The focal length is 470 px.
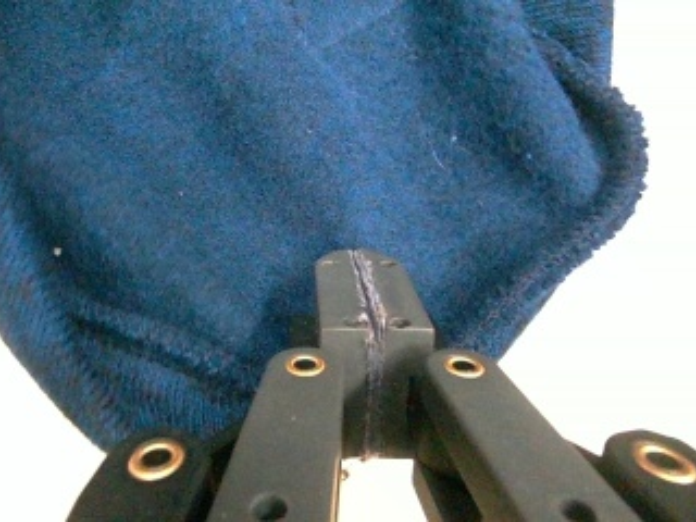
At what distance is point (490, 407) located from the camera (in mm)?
64

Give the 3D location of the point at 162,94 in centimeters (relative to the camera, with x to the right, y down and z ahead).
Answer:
(-4.3, -3.9, 10.7)

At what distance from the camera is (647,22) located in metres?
0.171

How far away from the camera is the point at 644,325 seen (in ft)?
0.447

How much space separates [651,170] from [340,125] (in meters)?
0.100

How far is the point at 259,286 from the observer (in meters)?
0.109

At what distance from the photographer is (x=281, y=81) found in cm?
11.1

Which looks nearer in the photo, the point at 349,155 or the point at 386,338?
the point at 386,338

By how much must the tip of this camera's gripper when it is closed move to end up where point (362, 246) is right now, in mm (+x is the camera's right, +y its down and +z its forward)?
(2, -11, 2)

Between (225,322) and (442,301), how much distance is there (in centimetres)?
5.2

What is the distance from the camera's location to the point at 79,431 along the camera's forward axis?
0.094 meters

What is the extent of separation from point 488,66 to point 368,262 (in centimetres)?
6.4

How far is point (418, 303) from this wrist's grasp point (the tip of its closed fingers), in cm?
3.0

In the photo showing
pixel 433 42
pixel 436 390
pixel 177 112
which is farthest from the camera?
pixel 433 42

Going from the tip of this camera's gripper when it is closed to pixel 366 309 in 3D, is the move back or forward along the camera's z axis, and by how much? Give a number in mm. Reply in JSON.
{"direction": "back", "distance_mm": 30}

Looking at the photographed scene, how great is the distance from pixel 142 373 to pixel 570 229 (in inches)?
4.27

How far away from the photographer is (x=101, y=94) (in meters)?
0.103

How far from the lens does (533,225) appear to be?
0.125 metres

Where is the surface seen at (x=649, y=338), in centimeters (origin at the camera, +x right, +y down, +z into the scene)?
(8.3, 2.1, 13.6)

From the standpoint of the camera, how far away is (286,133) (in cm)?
11.1

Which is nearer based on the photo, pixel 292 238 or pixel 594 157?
pixel 292 238

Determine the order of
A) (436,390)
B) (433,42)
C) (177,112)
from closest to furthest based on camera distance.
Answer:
1. (436,390)
2. (177,112)
3. (433,42)

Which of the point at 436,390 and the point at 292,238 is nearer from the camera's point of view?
the point at 436,390

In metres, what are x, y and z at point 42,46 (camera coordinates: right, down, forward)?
(-0.068, -0.048, 0.099)

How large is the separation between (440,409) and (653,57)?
0.161 meters

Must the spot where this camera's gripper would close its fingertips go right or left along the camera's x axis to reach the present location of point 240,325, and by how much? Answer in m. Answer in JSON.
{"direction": "left", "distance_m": 0.026}

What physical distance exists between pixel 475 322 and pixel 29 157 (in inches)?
4.20
